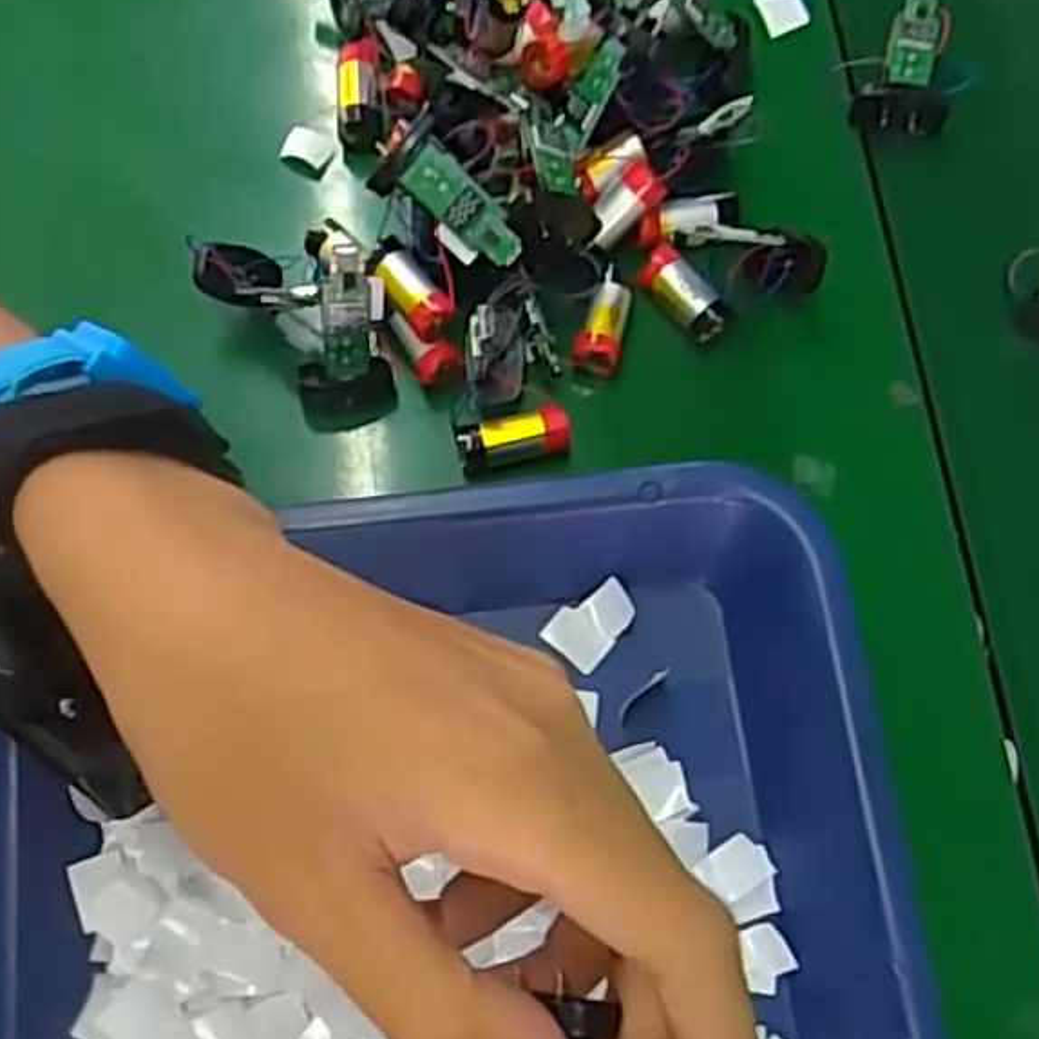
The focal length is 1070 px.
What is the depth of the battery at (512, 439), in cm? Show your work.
Edge pixels: (457, 452), (569, 427)
Actual size: about 3.8 cm
Apparent size = sqrt((569 - 457)^2 + (452 - 427)^2) = 115 px
Distance from the camera = focal length * actual size / apparent size = 1070 * 3.8 / 115 = 35.4 cm
